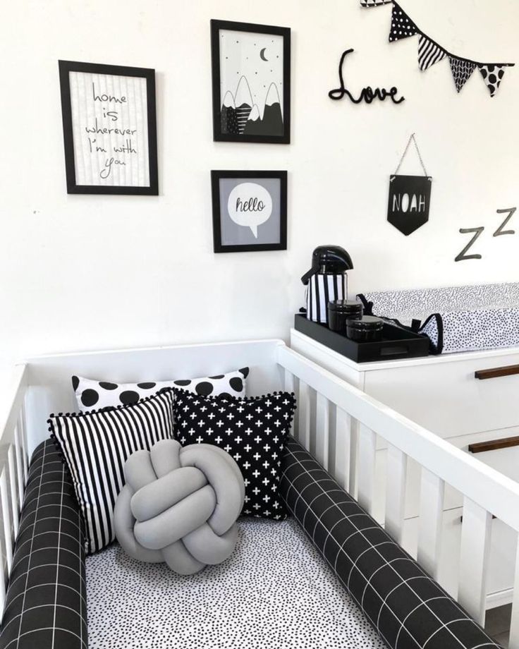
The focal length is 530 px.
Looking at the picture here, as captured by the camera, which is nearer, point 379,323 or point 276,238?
point 379,323

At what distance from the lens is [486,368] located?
4.90ft

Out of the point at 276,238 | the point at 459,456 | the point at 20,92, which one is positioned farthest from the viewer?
the point at 276,238

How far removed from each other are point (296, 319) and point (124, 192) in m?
0.65

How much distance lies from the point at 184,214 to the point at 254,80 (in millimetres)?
449

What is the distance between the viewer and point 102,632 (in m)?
0.99

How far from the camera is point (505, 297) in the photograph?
194 centimetres

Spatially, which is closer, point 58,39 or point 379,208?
point 58,39

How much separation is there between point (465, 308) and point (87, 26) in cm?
147

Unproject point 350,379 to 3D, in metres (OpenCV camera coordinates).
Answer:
(0.24, 0.15, 1.41)

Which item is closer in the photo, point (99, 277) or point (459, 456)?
point (459, 456)

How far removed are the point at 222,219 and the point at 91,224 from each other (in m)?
0.39

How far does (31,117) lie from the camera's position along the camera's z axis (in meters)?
1.42

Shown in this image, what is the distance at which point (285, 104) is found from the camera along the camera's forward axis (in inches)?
64.3

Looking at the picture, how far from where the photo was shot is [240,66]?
1564 millimetres

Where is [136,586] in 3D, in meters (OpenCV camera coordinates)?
(-0.26, 0.55, 1.12)

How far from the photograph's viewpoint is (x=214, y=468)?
115cm

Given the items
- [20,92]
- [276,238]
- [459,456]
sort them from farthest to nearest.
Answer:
1. [276,238]
2. [20,92]
3. [459,456]

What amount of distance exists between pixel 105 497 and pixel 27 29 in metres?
1.20

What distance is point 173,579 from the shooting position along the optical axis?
1138 millimetres

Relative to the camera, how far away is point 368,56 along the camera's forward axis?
1702 mm

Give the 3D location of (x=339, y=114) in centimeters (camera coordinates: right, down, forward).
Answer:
(26, -67, 171)

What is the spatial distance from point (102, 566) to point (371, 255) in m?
1.25
